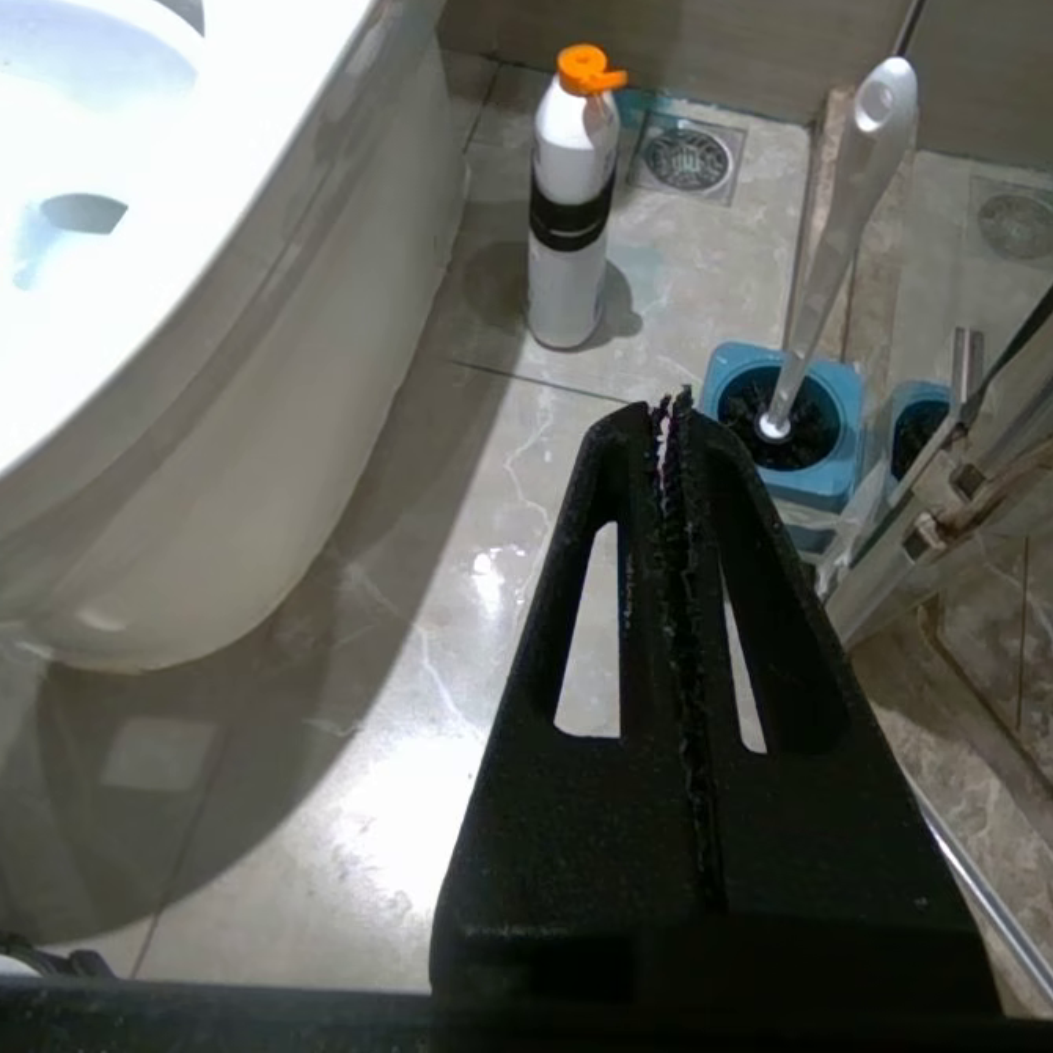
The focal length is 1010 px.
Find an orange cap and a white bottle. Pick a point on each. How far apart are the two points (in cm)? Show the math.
Orange cap: at (585, 65), depth ≈ 64.7 cm
White bottle: at (577, 128), depth ≈ 65.8 cm
Difference in the image plane ≈ 3.7 cm
Depth difference = 65.8 - 64.7 = 1.1 cm
Distance = √(difference in the image plane² + depth difference²) = √(3.7² + 1.1²) = 3.9 cm
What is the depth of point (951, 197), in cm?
90.1
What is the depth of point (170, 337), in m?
0.389
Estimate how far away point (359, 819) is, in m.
0.680
